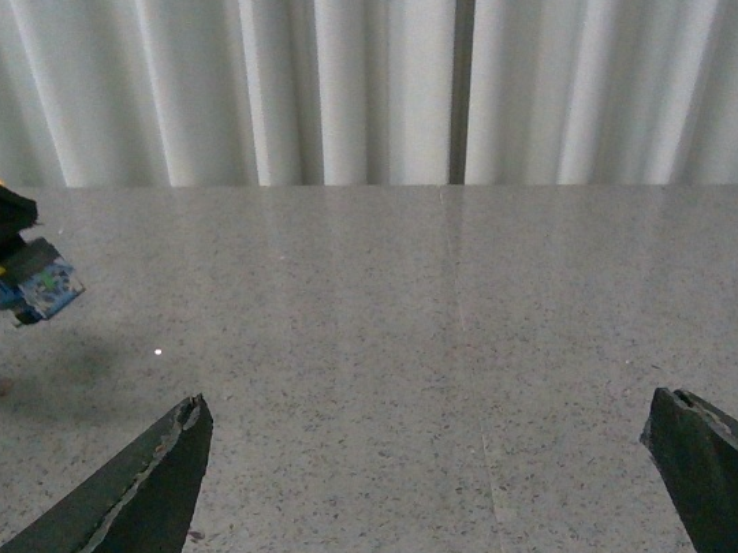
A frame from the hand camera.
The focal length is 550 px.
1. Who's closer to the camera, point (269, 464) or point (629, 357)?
point (269, 464)
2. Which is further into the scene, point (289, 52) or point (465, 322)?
Point (289, 52) sits farther back.
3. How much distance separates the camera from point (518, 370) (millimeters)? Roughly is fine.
359 millimetres or so.
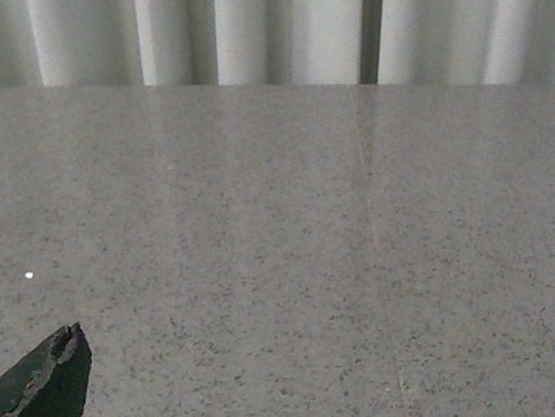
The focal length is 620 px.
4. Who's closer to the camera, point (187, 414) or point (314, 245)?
point (187, 414)
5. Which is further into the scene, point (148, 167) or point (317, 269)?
Point (148, 167) sits farther back.
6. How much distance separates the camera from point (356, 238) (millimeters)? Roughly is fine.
415 millimetres or so.
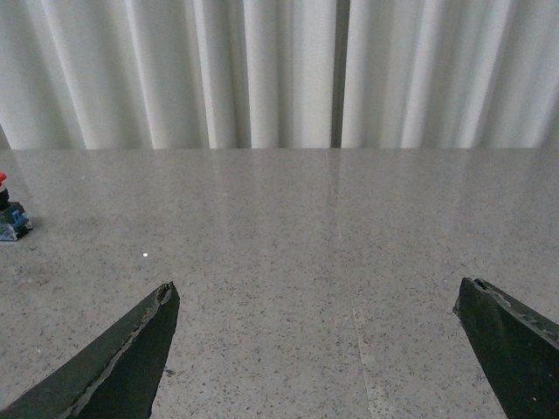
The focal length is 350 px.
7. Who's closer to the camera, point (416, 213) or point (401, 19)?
point (416, 213)
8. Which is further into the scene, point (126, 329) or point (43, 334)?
Point (43, 334) sits farther back.
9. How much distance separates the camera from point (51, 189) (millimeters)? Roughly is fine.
533 millimetres or so.
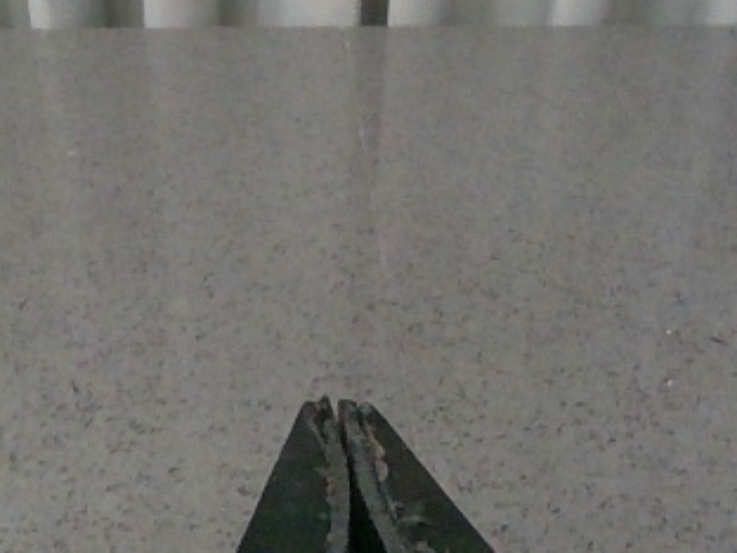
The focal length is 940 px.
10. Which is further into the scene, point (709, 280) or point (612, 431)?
Point (709, 280) sits farther back.
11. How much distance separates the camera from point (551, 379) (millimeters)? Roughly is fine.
359 millimetres or so.
